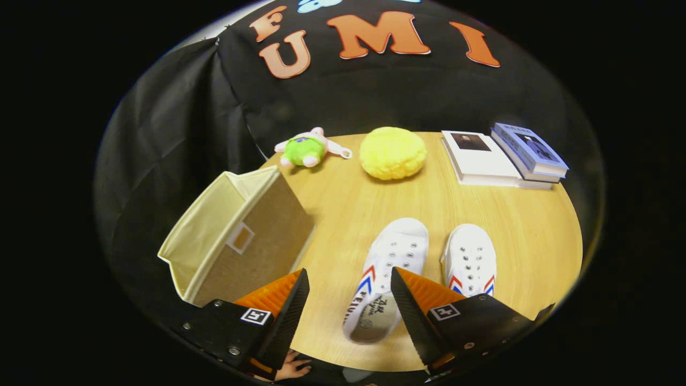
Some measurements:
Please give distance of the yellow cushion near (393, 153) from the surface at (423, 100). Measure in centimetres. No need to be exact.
approximately 42 centimetres
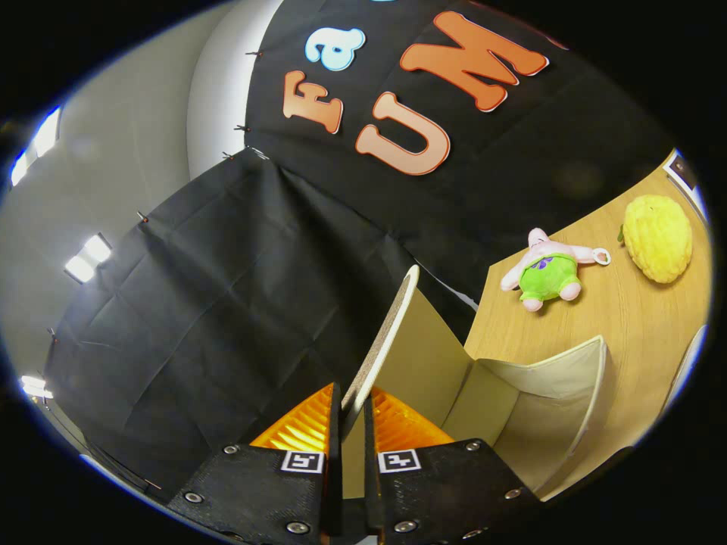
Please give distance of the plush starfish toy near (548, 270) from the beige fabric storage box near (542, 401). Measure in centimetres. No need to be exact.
approximately 28 centimetres
